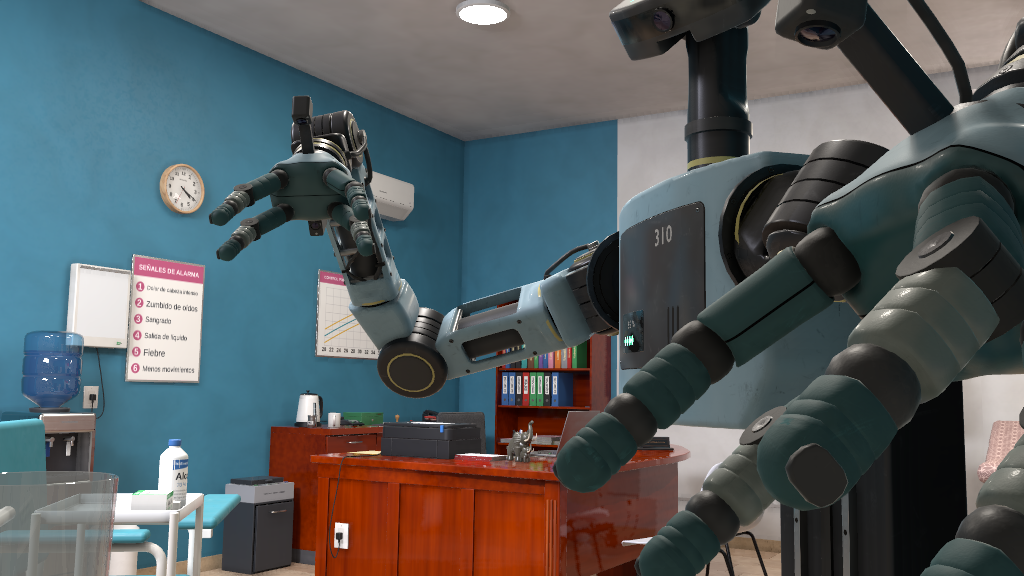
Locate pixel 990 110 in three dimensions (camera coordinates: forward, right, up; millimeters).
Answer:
(229, 117, 44)

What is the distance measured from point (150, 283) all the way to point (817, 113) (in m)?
4.736

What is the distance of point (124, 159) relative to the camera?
531.2 centimetres

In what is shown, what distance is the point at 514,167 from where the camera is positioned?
26.636 ft

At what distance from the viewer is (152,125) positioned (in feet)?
18.004

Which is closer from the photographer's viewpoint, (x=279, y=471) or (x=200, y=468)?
(x=200, y=468)

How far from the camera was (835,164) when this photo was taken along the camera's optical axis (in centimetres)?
64.8

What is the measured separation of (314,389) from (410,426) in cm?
208.8

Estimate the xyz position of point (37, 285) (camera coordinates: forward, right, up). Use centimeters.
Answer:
(482.5, -245.5, 1.3)

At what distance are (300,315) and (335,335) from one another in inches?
14.84

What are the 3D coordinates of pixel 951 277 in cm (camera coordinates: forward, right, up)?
(16.3, 7.7, 0.2)

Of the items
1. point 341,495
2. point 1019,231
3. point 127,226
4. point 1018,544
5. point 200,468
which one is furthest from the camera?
point 200,468

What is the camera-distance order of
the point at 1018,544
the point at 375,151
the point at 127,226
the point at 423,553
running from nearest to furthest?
the point at 1018,544
the point at 423,553
the point at 127,226
the point at 375,151

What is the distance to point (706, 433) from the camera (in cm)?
701.5

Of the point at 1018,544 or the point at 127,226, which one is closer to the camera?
the point at 1018,544

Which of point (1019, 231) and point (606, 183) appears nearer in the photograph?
point (1019, 231)

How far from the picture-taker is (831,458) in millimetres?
148

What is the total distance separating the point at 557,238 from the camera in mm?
7831

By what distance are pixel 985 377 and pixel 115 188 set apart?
5524 millimetres

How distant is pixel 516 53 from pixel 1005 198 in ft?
20.329

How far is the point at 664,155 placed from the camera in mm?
7419

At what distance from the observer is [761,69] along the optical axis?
6438 millimetres

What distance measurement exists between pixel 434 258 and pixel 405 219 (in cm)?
49.8
